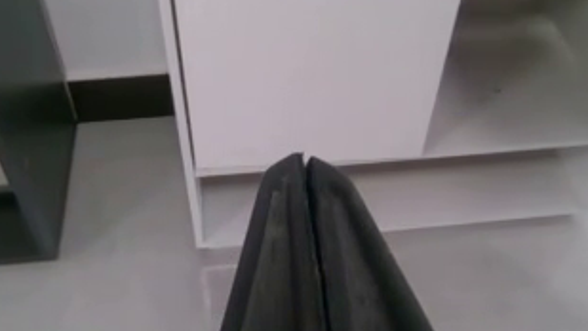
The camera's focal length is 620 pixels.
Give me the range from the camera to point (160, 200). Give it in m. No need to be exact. Somewhere near 0.76 m.
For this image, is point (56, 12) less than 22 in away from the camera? no
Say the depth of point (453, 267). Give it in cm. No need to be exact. Maybe 72 cm.
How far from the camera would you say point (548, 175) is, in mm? It's 775 mm away.
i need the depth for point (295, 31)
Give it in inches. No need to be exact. It's roughly 20 in from the lens.
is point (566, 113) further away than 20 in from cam yes
